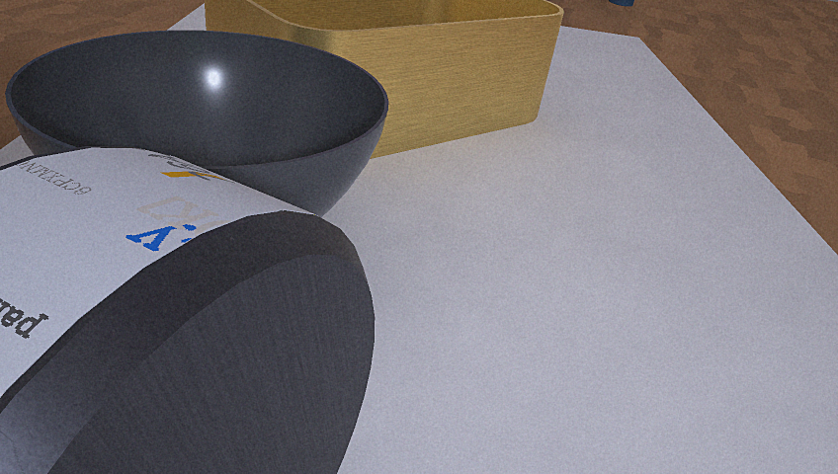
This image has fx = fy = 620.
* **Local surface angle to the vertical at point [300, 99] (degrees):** 25
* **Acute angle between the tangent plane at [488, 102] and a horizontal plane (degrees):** 90
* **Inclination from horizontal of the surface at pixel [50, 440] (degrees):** 52
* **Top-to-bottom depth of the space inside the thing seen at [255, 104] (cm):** 4.8
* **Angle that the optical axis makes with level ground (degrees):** 33
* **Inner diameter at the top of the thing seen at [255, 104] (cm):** 10.0
